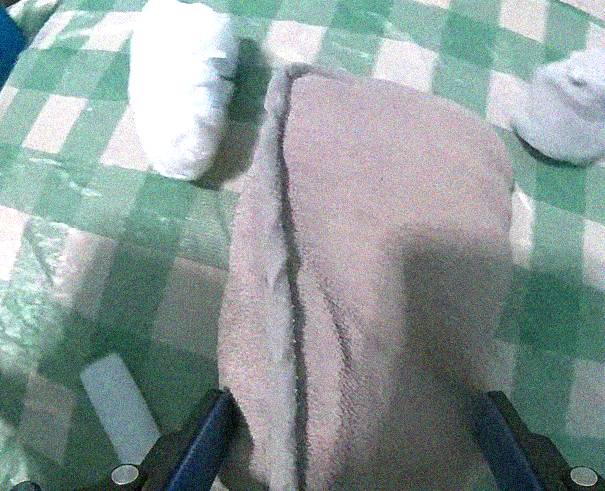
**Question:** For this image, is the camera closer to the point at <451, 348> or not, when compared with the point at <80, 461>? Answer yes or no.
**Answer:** yes

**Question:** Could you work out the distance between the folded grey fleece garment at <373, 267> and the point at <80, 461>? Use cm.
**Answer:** 14.8 cm

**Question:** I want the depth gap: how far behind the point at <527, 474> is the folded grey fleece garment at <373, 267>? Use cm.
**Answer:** 5.7 cm

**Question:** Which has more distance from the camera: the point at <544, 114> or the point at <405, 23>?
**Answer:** the point at <405, 23>

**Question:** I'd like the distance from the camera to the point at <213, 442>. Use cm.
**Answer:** 9.1 cm

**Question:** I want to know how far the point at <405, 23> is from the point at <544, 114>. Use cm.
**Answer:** 9.2 cm

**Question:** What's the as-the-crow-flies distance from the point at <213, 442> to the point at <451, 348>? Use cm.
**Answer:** 7.5 cm

